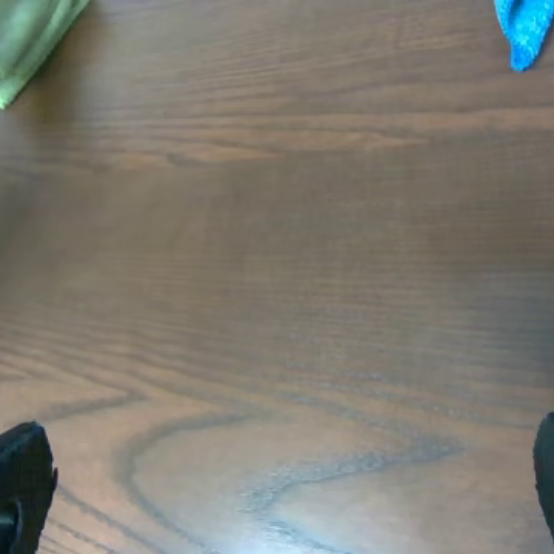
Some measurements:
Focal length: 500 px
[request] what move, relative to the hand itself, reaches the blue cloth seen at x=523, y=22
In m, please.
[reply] Right 0.143 metres, up 0.086 metres, forward 0.261 metres
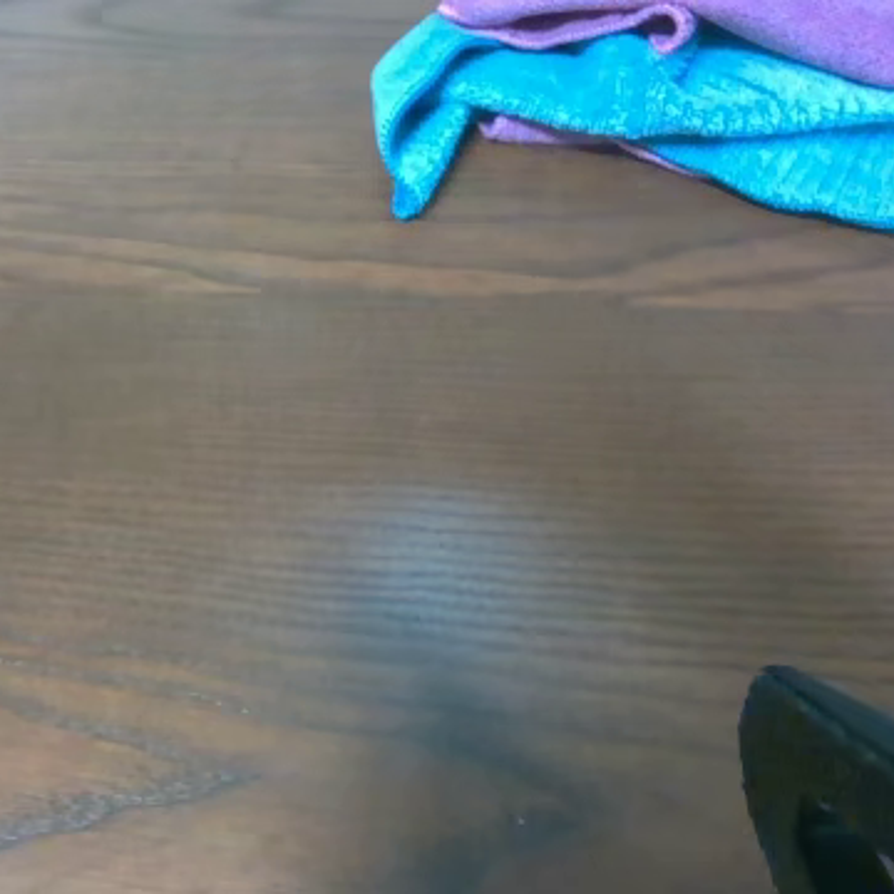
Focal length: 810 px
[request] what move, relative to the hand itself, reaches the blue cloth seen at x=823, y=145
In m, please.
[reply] Right 0.195 metres, up 0.047 metres, forward 0.271 metres
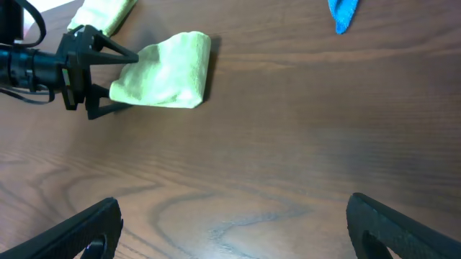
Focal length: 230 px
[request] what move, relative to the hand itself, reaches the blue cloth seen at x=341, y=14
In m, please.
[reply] Right 0.143 metres, up 0.082 metres, forward 0.260 metres
